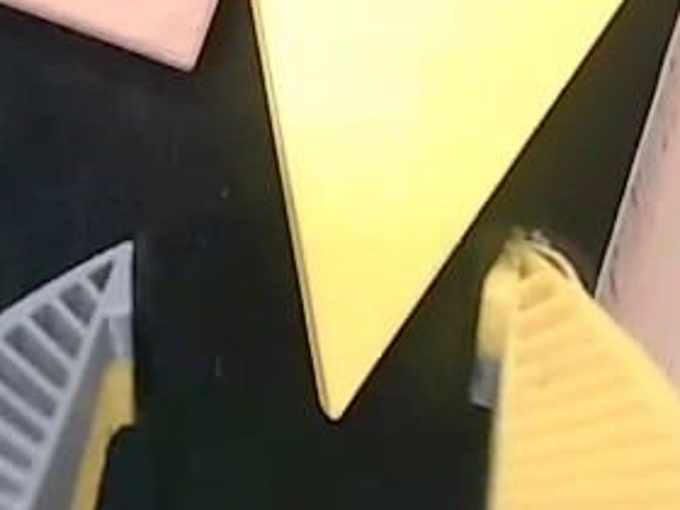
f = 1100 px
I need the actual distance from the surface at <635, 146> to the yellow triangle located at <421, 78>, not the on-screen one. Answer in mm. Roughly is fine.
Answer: Around 36 mm.
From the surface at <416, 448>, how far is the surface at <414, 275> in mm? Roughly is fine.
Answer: It comes to 27 mm.
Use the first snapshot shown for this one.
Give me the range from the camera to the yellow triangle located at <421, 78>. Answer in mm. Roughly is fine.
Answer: 149 mm from the camera.
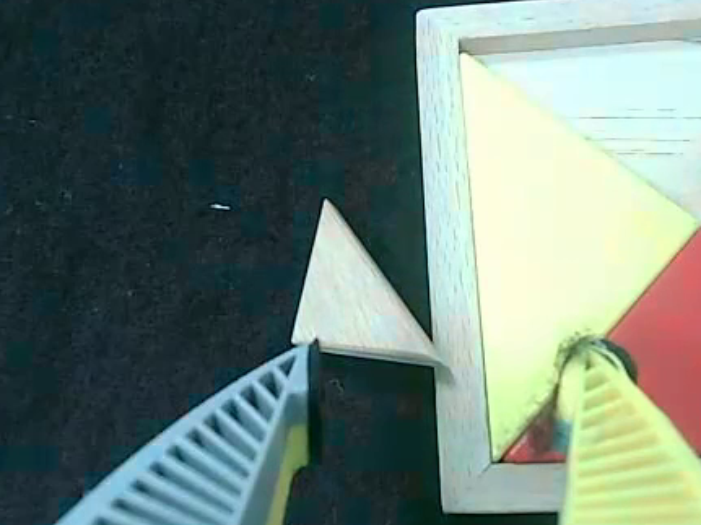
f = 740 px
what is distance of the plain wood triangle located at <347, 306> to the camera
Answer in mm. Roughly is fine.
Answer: It's roughly 157 mm from the lens.
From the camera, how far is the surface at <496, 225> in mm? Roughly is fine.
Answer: Close to 164 mm.
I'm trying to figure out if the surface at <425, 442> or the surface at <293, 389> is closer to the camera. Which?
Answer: Going with the surface at <293, 389>.
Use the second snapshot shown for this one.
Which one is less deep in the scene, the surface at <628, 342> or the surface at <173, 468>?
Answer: the surface at <173, 468>
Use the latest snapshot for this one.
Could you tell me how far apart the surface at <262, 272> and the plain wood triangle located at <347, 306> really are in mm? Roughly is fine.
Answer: Somewhere around 25 mm.
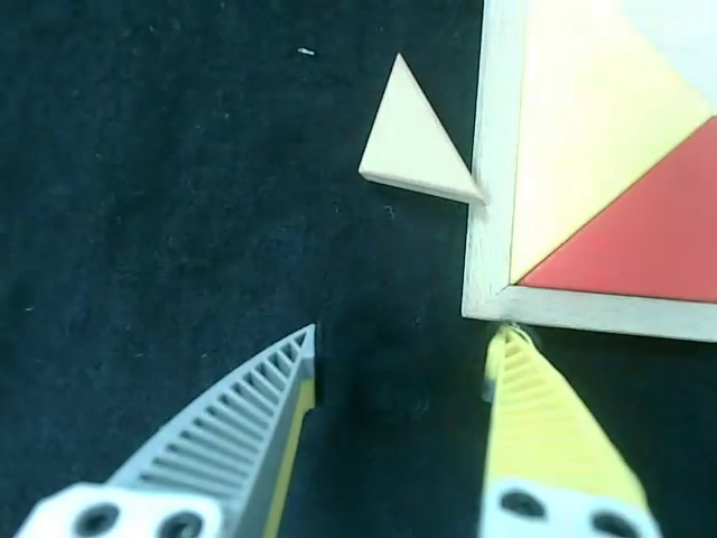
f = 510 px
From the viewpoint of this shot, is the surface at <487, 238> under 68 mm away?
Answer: no
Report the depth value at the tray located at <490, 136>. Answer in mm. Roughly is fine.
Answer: Somewhere near 135 mm.
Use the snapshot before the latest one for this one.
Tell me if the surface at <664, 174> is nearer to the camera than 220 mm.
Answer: yes
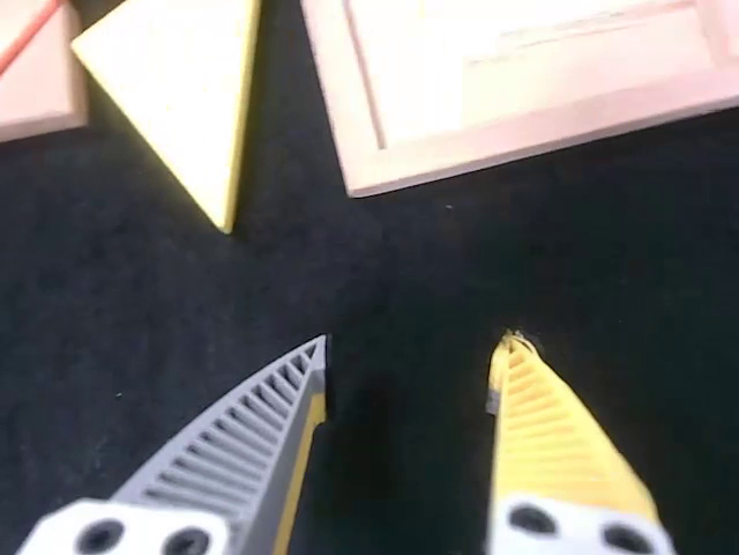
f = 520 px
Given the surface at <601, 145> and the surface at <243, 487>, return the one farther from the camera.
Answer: It would be the surface at <601, 145>.
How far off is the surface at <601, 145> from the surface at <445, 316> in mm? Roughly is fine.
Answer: Just about 63 mm.
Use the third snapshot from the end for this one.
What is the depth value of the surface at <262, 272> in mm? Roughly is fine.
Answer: It's roughly 171 mm from the lens.
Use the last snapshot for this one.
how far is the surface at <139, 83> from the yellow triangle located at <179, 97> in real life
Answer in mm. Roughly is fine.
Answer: It comes to 12 mm.
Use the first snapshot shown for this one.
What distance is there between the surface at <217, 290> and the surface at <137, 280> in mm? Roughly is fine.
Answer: Roughly 11 mm.
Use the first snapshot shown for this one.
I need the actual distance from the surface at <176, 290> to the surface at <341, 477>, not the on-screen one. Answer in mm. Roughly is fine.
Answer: About 35 mm apart.
